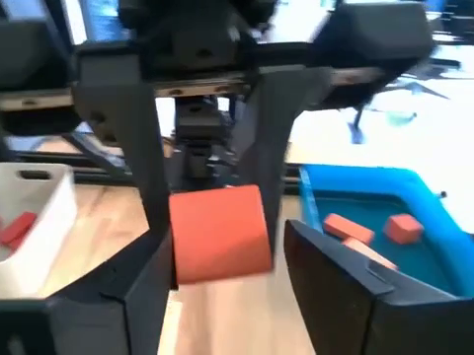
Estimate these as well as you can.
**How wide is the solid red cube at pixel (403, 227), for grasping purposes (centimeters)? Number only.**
5.0

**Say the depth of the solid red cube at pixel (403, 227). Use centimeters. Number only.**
45.7

